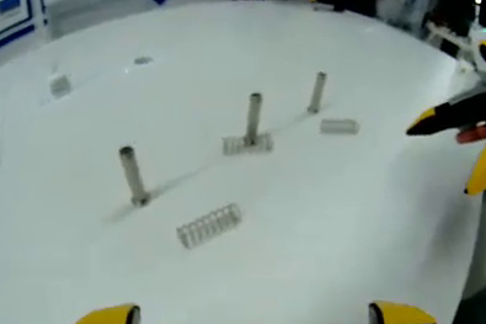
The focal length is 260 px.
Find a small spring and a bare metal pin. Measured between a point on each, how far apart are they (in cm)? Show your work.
Small spring: pixel (223, 219), depth ≈ 21.3 cm
Bare metal pin: pixel (140, 197), depth ≈ 21.0 cm
Difference in the image plane ≈ 7.4 cm
Depth difference = 21.3 − 21.0 = 0.3 cm
Total distance = √(difference in the image plane² + depth difference²) = √(7.4² + 0.3²) = 7.4 cm
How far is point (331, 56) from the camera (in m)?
0.54
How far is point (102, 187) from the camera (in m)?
0.22
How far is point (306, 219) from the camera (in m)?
0.22
